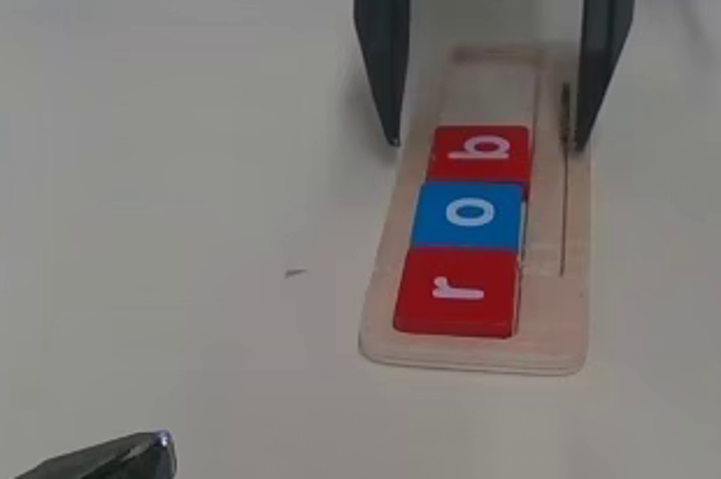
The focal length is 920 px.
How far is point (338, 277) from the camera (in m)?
0.262
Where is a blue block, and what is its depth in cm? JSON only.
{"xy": [459, 215], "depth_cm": 26.6}
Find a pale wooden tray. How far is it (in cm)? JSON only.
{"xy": [552, 338], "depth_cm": 23.8}
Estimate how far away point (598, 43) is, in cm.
27.2
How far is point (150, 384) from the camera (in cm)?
23.8
